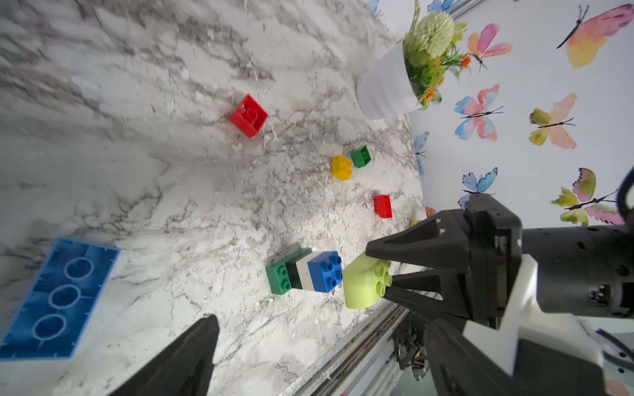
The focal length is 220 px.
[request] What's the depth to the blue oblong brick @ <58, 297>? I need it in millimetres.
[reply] 137 mm
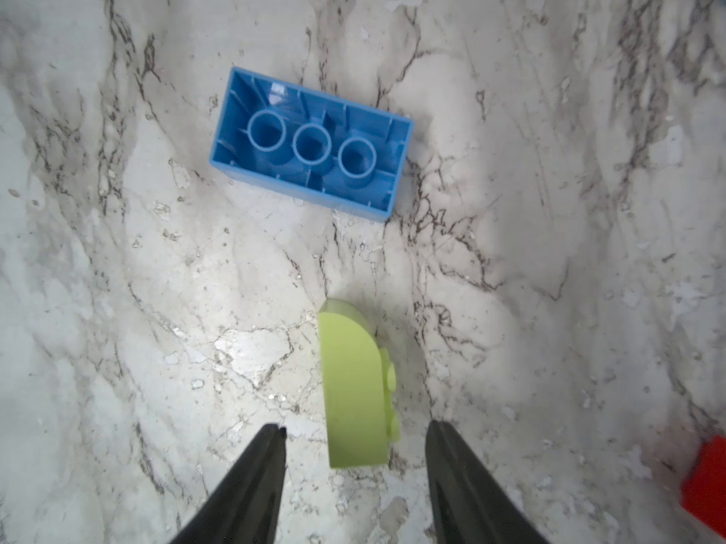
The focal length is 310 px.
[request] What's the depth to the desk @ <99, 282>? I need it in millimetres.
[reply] 122 mm
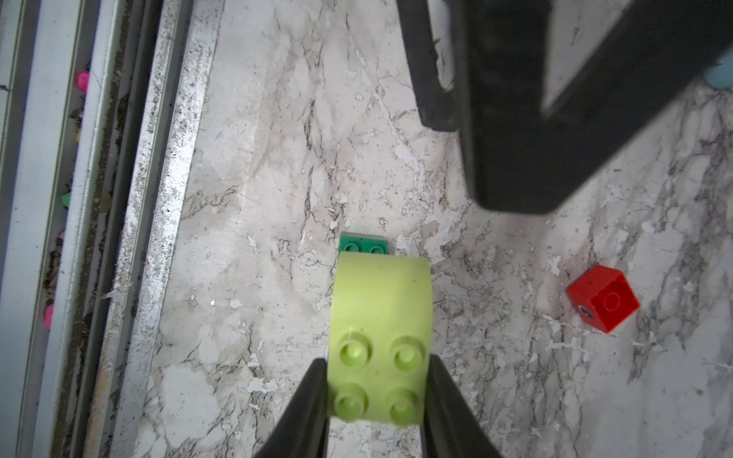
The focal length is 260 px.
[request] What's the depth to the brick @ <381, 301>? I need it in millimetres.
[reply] 78 mm
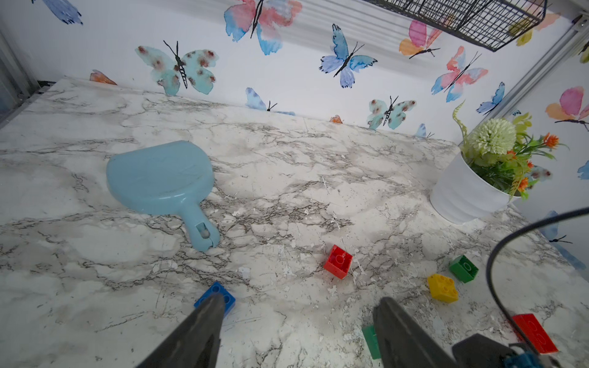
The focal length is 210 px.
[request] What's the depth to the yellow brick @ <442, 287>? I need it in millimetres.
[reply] 317 mm
